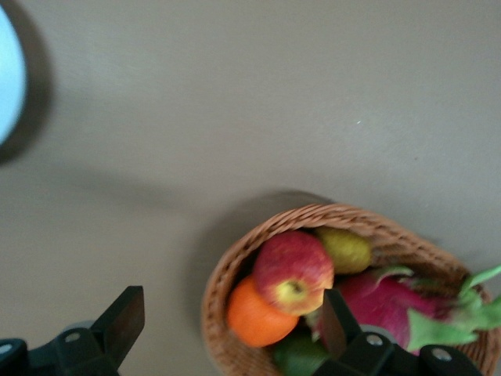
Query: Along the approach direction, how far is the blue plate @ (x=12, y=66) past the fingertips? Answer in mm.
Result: 135 millimetres.
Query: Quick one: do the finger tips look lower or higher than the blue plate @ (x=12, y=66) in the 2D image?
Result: Lower.
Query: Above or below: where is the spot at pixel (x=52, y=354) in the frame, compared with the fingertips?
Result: Below.
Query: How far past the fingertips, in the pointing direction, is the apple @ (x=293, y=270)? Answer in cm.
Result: 9.1 centimetres.
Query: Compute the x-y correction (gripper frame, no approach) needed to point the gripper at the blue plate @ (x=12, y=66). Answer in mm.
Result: 216 millimetres to the left, 168 millimetres up.
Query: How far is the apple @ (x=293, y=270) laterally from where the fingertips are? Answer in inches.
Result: 1.7 inches to the right.
